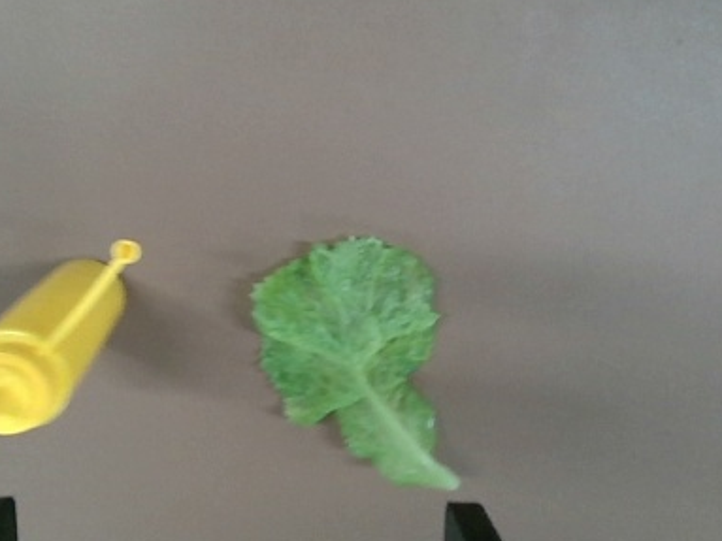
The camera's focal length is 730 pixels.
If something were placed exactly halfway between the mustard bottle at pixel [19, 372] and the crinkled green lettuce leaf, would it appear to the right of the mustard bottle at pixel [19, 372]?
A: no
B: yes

B

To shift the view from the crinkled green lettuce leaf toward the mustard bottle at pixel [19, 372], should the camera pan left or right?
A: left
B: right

A

